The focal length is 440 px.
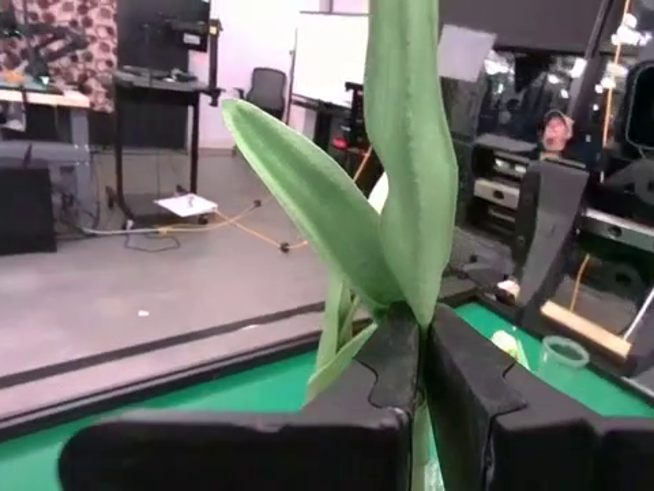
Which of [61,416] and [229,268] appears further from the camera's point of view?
[229,268]

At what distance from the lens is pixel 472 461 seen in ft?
0.197

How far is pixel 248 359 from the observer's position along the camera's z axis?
57.4cm

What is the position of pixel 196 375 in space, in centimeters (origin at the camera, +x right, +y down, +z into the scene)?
(-15.3, 15.4, 53.6)

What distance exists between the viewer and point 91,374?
1.717 m

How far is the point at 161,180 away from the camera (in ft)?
11.984

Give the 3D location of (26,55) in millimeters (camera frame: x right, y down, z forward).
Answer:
(-1673, -1064, 2620)

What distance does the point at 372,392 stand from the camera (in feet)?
0.208

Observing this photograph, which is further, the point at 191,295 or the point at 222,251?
the point at 222,251

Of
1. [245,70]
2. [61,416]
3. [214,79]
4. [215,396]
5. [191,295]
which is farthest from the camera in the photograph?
[245,70]

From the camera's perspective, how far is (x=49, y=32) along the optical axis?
2632mm

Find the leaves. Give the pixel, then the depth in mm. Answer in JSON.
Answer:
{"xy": [414, 253], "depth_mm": 96}

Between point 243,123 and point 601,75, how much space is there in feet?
11.349

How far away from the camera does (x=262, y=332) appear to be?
2.128 m

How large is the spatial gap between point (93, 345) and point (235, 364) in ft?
5.145

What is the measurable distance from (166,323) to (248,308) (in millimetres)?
395

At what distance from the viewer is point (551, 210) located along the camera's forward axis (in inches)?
7.36

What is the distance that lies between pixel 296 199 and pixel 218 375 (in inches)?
19.30
